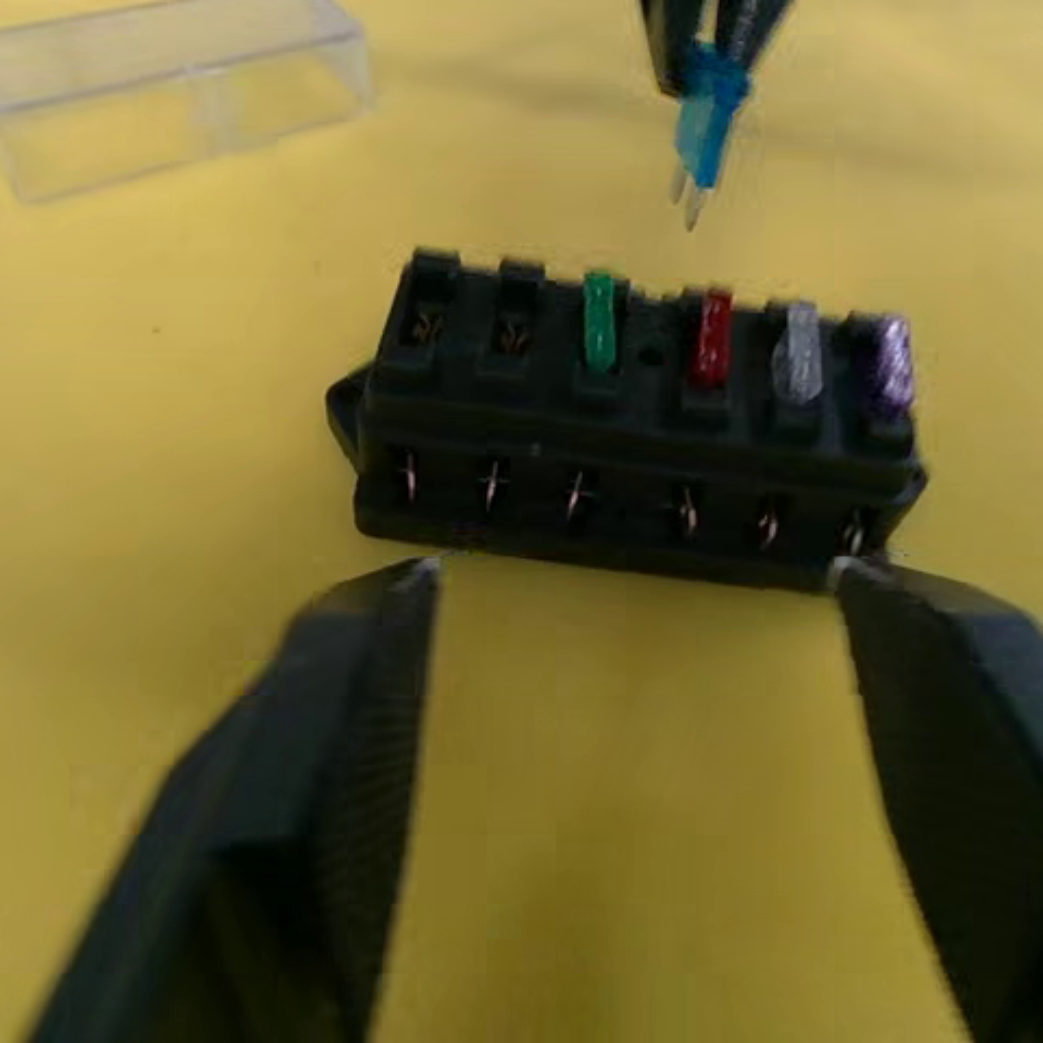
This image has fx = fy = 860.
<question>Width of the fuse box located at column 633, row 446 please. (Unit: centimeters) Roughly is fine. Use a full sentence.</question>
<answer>A gripper closing on the fuse box located at column 633, row 446 needs an opening of about 5 cm.</answer>
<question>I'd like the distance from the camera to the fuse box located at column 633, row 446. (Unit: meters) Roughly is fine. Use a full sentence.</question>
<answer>From the lens, the fuse box located at column 633, row 446 is about 0.14 m away.</answer>
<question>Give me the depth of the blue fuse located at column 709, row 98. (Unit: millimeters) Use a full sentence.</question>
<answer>Relative to the camera, the blue fuse located at column 709, row 98 sits at a depth of 111 mm.</answer>
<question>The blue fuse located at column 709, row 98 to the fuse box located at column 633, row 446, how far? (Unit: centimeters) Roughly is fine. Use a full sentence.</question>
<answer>The estimated distance from the fuse box located at column 633, row 446 to the blue fuse located at column 709, row 98 is 5 cm.</answer>
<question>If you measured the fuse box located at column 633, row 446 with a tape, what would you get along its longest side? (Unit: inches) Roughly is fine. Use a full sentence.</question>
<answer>From one end to the other, the fuse box located at column 633, row 446 is roughly 4 in.</answer>
